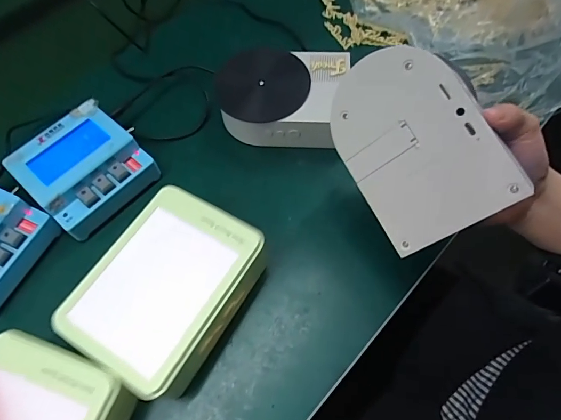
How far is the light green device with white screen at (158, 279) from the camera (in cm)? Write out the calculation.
Endpoints: (228, 213), (106, 368)
Actual size ≈ 16.0 cm
Size in the image = √((228 − 106)² + (368 − 213)²) = 197 px
Focal length ≈ 400 px
Distance = focal length × actual size ÷ size in the image = 400 × 16.0 ÷ 197 = 32.5 cm
